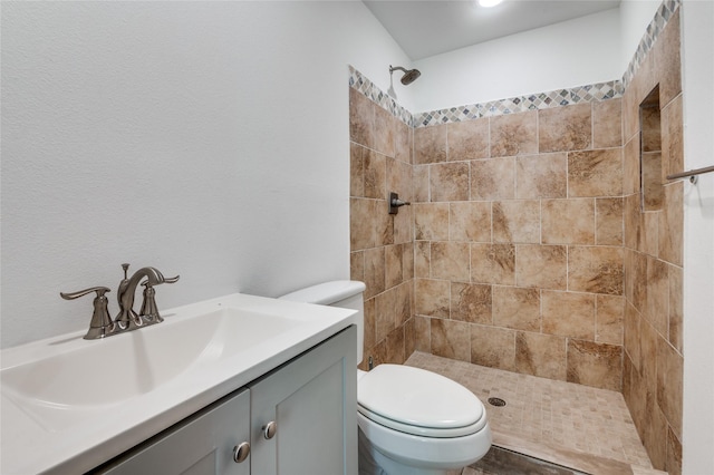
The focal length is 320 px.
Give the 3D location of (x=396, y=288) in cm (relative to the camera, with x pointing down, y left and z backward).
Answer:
(36, -28, -230)

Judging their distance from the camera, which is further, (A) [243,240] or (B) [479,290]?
(B) [479,290]

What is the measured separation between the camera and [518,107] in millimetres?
2217

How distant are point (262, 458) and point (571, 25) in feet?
9.19

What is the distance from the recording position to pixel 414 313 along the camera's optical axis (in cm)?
261

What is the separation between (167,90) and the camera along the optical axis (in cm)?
90

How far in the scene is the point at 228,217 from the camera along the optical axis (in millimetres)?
1077

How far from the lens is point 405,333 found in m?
2.45

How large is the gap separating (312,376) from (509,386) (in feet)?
6.21

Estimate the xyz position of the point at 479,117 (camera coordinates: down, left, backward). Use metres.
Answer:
(-0.87, -0.89, -2.33)

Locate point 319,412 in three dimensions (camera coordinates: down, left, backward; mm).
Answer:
(399, 85, -734)

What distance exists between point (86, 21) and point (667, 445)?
2.30 m

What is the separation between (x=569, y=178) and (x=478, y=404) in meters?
1.66

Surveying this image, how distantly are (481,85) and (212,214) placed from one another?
2159 mm

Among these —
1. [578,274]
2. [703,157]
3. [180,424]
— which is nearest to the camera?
[180,424]

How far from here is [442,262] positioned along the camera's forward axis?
2.50 metres

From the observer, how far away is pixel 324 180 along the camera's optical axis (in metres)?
1.55

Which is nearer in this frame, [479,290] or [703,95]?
[703,95]

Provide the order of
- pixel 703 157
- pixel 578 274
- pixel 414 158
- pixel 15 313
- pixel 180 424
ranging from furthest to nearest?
pixel 414 158
pixel 578 274
pixel 703 157
pixel 15 313
pixel 180 424

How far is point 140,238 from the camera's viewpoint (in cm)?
84

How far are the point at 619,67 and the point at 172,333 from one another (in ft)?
8.86

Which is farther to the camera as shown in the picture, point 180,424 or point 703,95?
point 703,95

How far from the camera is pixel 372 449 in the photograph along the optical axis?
1.14 m
